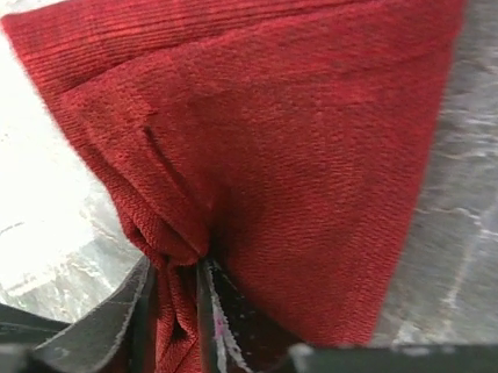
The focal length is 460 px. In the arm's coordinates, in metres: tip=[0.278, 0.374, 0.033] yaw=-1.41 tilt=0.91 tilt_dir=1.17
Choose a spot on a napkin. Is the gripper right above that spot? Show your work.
Napkin: pixel (302, 130)
Going straight down, the gripper lands at: (177, 264)
Offset right in the image ≈ 0.041 m
Offset up in the image ≈ 0.053 m
Image right, in the arm's axes = (cos(yaw), sin(yaw)) = (cos(-1.41), sin(-1.41)) = (0.160, -0.987)
Image up, in the arm's axes = (-sin(yaw), cos(yaw)) = (0.987, 0.160)
Move = offset right × image right + offset up × image up = 0.041 × (0.160, -0.987) + 0.053 × (0.987, 0.160) = (0.059, -0.032) m
New position = tip + move = (0.278, 0.374) + (0.059, -0.032) = (0.337, 0.342) m
Length of the move = √(0.059² + (-0.032)²) = 0.067 m
Lined up (within 0.02 m)? 0.067 ≥ 0.02, so no
